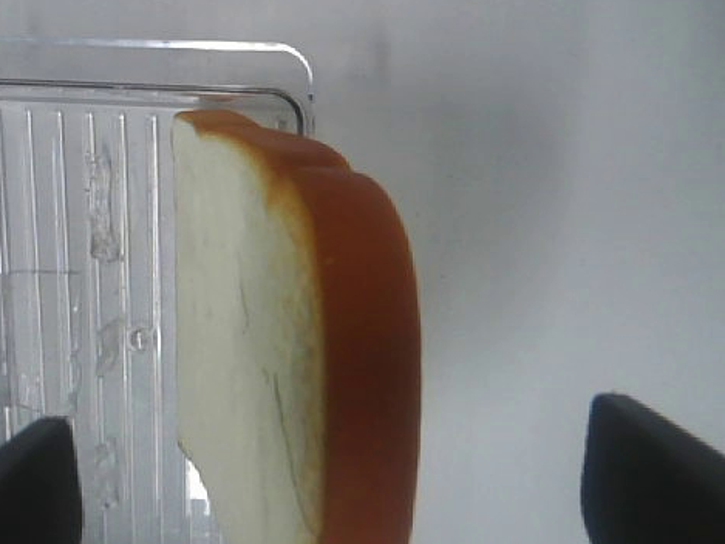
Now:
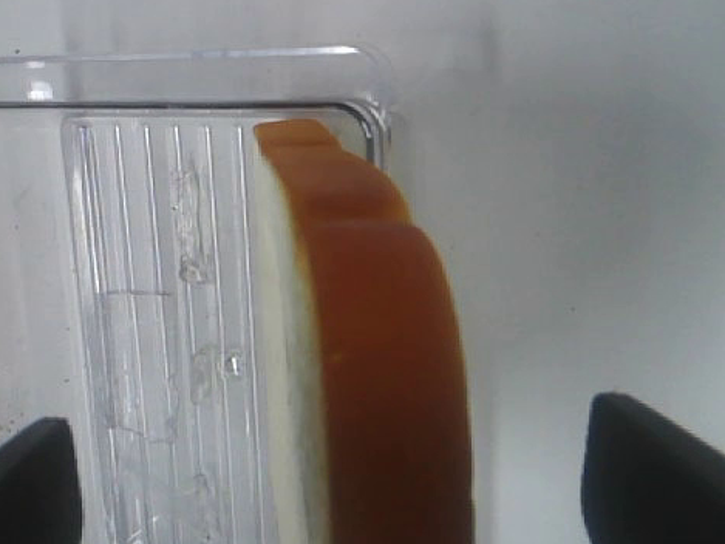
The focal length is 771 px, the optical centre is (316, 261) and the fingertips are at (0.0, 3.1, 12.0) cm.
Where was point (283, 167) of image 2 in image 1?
[237, 135]
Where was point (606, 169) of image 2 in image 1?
[472, 163]
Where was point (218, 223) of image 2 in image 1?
[130, 204]
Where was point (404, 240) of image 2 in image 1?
[364, 179]
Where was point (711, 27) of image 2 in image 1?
[555, 50]
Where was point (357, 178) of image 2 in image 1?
[307, 143]
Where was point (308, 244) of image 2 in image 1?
[293, 183]
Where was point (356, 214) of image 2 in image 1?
[321, 164]
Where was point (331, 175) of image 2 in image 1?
[284, 141]
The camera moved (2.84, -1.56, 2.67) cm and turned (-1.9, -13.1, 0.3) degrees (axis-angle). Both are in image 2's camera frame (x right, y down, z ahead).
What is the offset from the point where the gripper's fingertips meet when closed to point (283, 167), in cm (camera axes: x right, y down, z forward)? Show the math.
In image 1: (237, 135)
Lens distortion: small
Without the rotation = (237, 135) rotated by (1.9, 13.1, -0.3) degrees = (413, 108)
Shift in x = 413 - 283 = 130 px
Pixels from centre = 413 - 316 = 97 px
Depth = (focal length * move right - pixels from centre * move ahead) / shift = (771 * 2.84 - 97 * 2.67) / 130 = (2189.64 - 258.99) / 130 = 1930.65 / 130 = 14.9 cm
Right of the camera = (x - centre x) * depth / focal length = (283 - 316) * 14.9 / 771 = -0.6 cm
Down from the camera = (y - centre y) * depth / focal length = (167 - 261) * 14.9 / 771 = -1.8 cm
Offset = (right, down, depth) - fingertips = (-0.6, -1.8, 14.9) - (0.0, 3.1, 12.0) = (-0.6, -4.9, 2.9) cm
Between the fingers? no
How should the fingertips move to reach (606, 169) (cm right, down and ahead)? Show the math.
In image 1: (472, 163)
Lens distortion: small
Without the rotation = (472, 163) rotated by (1.9, 13.1, -0.3) degrees = (669, 127)
Shift in x = 669 - 606 = 63 px
Pixels from centre = 669 - 316 = 353 px
Depth = (focal length * move right - pixels from centre * move ahead) / shift = (771 * 2.84 - 353 * 2.67) / 63 = (2189.64 - 942.51) / 63 = 1247.13 / 63 = 19.8 cm
Right of the camera = (x - centre x) * depth / focal length = (606 - 316) * 19.8 / 771 = 7.4 cm
Down from the camera = (y - centre y) * depth / focal length = (169 - 261) * 19.8 / 771 = -2.4 cm
Offset = (right, down, depth) - fingertips = (7.4, -2.4, 19.8) - (0.0, 3.1, 12.0) = (7.4, -5.5, 7.8) cm
Between the fingers? no
